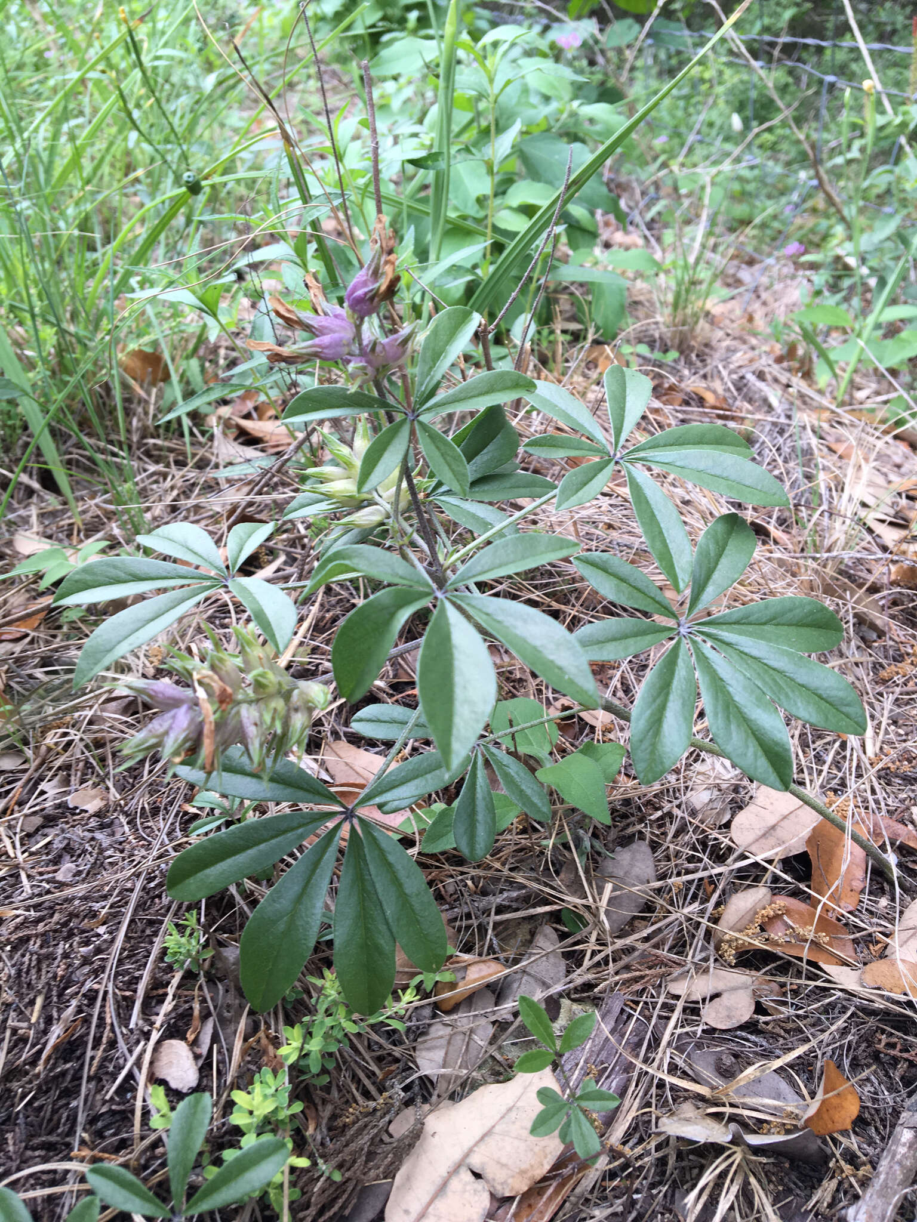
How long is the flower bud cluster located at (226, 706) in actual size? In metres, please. 0.053 m
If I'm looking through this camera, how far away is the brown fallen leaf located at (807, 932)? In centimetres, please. 29.6 cm
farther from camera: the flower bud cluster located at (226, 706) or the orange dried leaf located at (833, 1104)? the orange dried leaf
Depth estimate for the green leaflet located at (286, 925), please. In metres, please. 0.245 m
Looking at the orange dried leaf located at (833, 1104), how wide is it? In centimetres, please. 1.3 cm
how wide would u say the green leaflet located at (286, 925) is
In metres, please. 0.018 m
